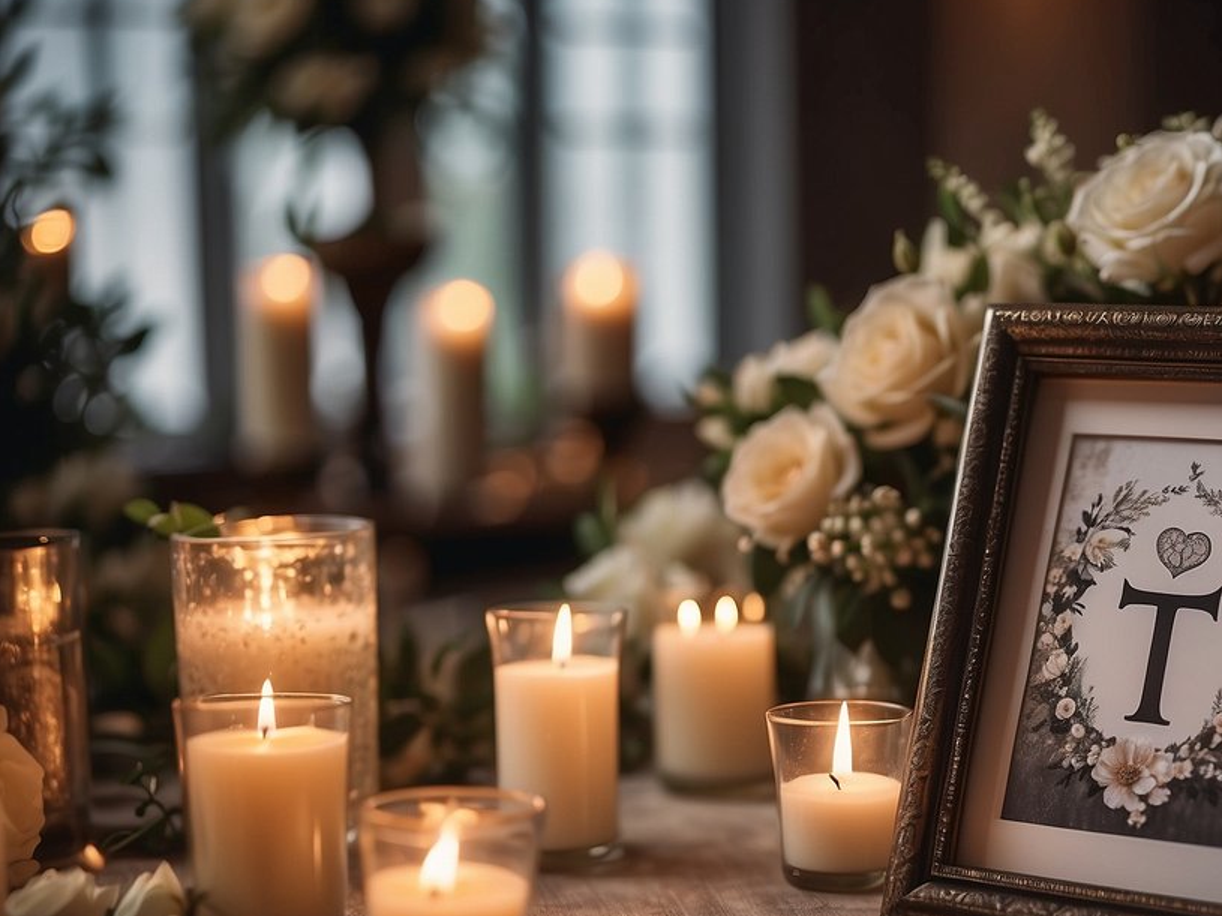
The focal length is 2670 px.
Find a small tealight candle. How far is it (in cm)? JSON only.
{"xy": [452, 889], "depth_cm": 92.5}
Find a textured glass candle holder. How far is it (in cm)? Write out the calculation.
Position in the image: (285, 616)
Edges: (195, 537), (377, 787)
Size in the image = √((377 − 195)² + (787 − 537)²) = 309 px
True size ≈ 13.1 cm
Distance = focal length × true size ÷ size in the image = 2670 × 13.1 ÷ 309 = 113.2 cm
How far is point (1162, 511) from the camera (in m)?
1.036
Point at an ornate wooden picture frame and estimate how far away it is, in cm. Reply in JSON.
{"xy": [1182, 639], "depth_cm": 101.9}
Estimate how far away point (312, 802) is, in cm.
98.3
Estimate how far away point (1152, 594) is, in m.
1.029
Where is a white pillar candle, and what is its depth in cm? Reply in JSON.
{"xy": [269, 828], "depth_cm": 97.7}
